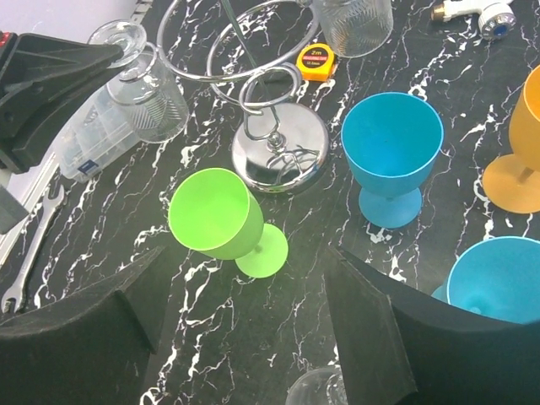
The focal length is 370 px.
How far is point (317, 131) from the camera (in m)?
0.507
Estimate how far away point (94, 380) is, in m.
0.077
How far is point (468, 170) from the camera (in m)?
0.443
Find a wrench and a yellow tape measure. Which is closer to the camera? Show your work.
Wrench: pixel (33, 254), depth ≈ 61.2 cm
Yellow tape measure: pixel (316, 62), depth ≈ 54.7 cm
Depths: 54.7 < 61.2
Answer: yellow tape measure
